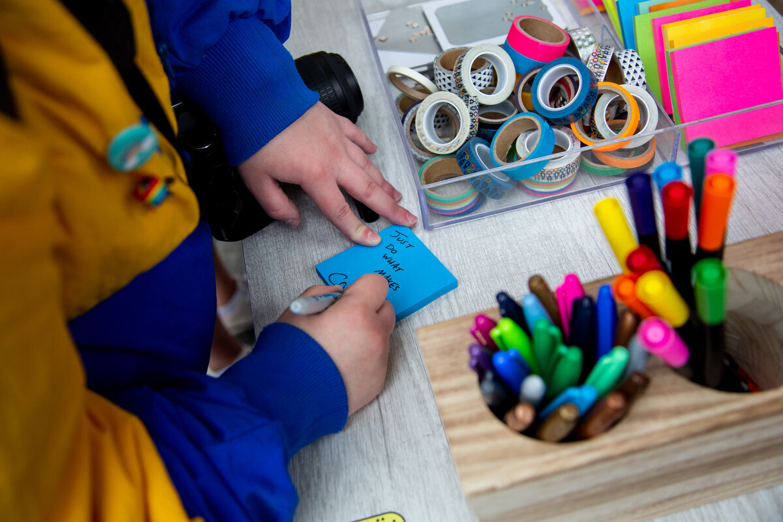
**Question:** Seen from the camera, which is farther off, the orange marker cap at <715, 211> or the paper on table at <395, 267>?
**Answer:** The farther one is the paper on table.

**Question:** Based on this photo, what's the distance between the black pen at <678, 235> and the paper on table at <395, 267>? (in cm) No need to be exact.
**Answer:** Close to 27 centimetres.

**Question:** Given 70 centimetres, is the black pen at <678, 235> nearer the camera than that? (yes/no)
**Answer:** Yes.

